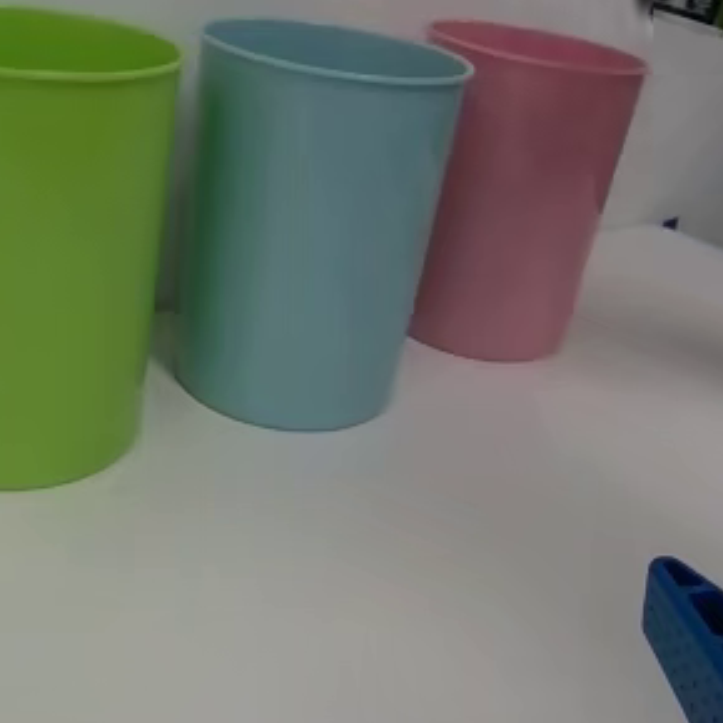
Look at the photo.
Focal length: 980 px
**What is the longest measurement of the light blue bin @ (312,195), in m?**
Around 0.264 m

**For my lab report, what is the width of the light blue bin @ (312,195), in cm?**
Around 13.8 cm

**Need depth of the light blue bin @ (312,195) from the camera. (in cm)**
Around 51.5 cm

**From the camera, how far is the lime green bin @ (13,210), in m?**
Around 0.428 m

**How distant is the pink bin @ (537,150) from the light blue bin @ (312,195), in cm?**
Around 18.9 cm

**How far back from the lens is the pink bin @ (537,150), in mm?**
Around 626 mm

